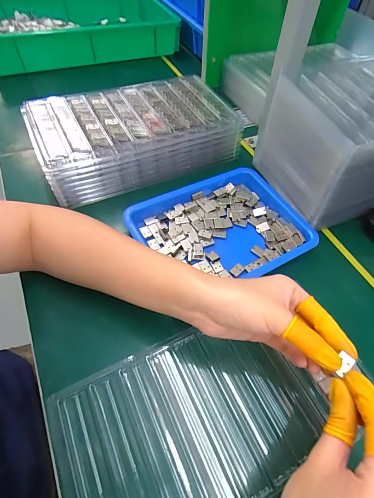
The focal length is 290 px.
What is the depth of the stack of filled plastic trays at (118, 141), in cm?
46.9
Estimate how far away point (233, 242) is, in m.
0.378
